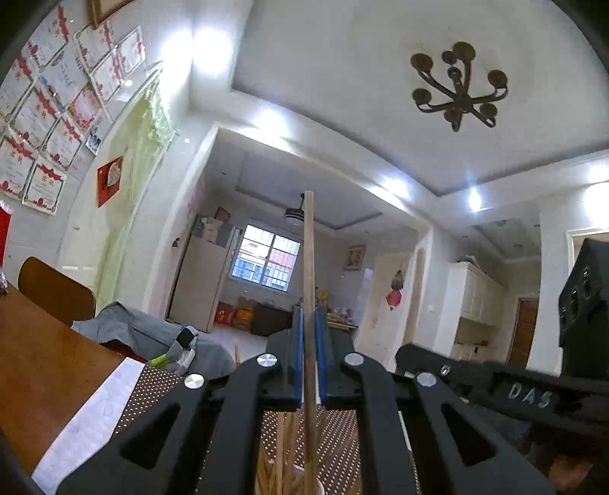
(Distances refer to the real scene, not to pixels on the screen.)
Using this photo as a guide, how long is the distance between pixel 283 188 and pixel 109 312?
3716mm

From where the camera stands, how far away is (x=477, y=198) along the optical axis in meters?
2.250

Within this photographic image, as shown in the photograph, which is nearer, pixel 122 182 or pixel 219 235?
pixel 122 182

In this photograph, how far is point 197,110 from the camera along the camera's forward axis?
2.026m

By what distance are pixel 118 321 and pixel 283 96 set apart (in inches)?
86.43

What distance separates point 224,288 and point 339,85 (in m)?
4.168

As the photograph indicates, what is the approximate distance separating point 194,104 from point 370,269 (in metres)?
3.845

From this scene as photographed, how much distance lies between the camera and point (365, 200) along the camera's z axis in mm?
2956

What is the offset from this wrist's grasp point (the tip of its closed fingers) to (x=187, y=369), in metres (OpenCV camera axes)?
(-0.330, 0.283, 0.400)

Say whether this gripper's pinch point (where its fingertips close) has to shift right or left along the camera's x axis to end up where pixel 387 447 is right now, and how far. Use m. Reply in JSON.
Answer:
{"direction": "right", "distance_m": 0.020}

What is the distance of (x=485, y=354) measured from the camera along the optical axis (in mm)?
3045

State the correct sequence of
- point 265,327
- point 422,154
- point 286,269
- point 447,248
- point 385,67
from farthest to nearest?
point 286,269 → point 265,327 → point 447,248 → point 422,154 → point 385,67

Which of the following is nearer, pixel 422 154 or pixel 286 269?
pixel 422 154

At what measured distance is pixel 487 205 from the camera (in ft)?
7.410

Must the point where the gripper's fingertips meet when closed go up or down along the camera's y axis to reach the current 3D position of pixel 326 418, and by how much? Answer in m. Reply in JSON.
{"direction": "down", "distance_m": 0.384}

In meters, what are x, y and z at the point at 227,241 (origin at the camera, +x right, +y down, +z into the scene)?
(-1.245, -0.214, 3.548)

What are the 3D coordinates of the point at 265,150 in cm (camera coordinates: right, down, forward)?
(-46.1, -117.5, 242.5)

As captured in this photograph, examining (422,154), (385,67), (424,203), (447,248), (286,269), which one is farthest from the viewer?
(286,269)

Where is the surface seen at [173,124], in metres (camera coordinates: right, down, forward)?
(-1.302, -1.272, 1.760)

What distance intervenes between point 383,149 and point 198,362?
2.474 metres

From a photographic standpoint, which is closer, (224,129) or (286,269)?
(224,129)

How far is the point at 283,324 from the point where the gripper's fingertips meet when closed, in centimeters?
463.8

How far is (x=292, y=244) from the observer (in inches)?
207.29

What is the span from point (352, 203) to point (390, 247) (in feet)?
3.352

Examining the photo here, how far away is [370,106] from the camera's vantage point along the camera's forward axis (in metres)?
1.715

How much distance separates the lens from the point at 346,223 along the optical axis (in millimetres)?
4688

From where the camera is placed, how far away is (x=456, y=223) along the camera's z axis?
2.936 m
